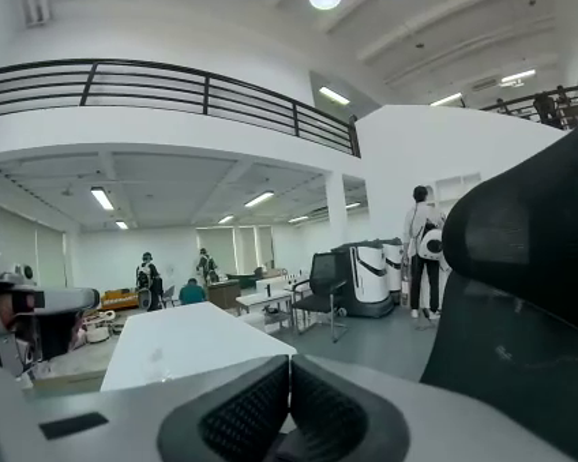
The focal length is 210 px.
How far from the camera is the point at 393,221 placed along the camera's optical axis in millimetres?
3301

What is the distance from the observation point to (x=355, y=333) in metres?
2.096

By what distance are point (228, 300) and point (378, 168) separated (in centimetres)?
404.4

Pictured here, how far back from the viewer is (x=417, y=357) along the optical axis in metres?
1.400

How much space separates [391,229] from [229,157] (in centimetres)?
278.9

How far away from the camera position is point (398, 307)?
8.662 ft

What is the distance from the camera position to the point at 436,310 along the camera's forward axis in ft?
6.947

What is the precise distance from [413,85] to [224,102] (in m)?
5.915

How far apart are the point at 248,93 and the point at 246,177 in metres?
1.477

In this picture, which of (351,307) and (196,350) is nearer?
(196,350)

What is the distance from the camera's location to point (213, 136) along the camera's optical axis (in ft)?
7.463

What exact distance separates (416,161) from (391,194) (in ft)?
2.228

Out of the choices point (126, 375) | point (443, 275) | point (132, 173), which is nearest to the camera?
point (126, 375)

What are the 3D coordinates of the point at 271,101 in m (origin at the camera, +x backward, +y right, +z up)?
(-3.055, -0.278, 2.079)

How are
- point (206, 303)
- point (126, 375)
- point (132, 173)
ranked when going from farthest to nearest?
1. point (132, 173)
2. point (206, 303)
3. point (126, 375)

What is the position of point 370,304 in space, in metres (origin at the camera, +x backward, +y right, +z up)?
(-2.429, 1.044, -0.936)

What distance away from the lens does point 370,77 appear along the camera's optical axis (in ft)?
15.481

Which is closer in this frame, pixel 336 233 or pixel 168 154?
pixel 168 154

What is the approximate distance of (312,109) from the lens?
137.14 inches

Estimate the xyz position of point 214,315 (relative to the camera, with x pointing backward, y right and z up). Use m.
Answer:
(-1.092, -0.432, -0.481)

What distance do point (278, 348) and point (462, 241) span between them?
1.986ft

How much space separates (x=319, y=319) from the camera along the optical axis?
268.2 cm
